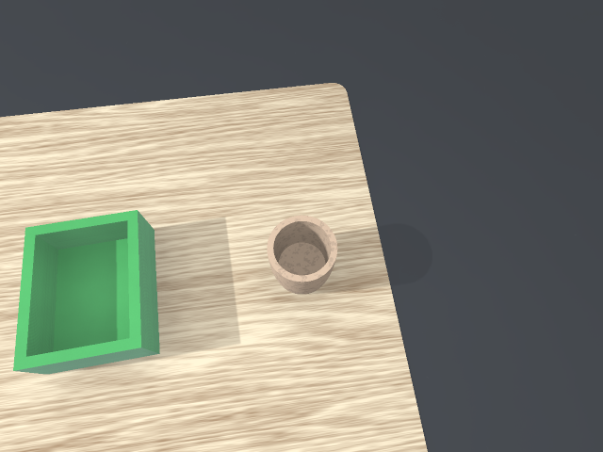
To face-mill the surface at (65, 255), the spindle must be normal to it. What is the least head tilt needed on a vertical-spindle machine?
Approx. 0 deg
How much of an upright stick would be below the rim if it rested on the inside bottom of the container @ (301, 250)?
Approx. 0.038 m
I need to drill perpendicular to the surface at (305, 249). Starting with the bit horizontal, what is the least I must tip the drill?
Approx. 89 deg
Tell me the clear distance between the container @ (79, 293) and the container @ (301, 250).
Approx. 0.089 m
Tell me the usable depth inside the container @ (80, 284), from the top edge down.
Approx. 0.031 m
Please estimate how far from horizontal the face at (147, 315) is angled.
Approx. 90 deg
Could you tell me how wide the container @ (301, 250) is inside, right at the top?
Approx. 0.040 m
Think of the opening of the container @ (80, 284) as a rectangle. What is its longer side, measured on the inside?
Approx. 0.085 m
